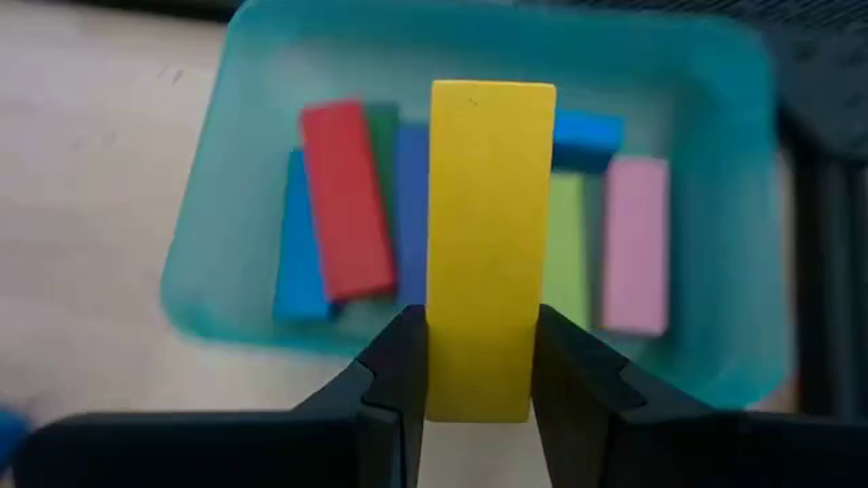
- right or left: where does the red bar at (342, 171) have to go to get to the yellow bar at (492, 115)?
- right
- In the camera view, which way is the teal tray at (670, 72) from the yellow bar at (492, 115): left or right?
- right
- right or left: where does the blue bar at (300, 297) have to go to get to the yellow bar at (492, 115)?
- right
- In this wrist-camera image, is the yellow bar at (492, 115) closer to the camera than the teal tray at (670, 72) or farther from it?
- closer
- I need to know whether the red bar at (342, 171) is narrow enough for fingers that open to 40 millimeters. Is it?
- yes
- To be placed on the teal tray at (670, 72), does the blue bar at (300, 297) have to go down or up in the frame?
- up
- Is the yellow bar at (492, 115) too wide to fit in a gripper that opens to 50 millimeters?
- no
